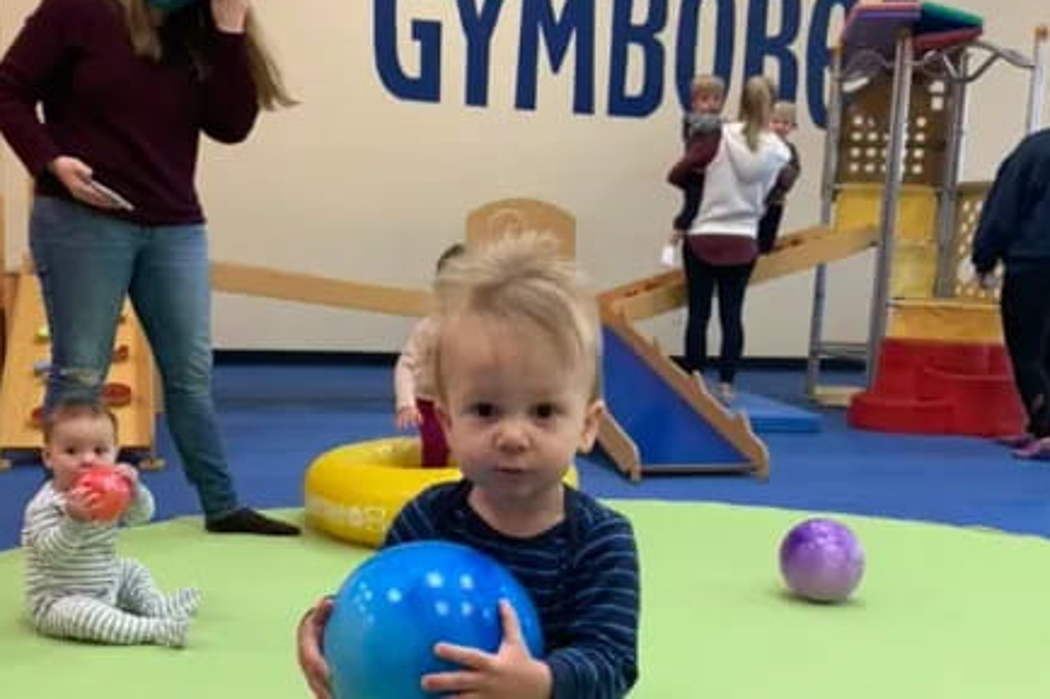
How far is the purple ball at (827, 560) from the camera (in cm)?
263.5
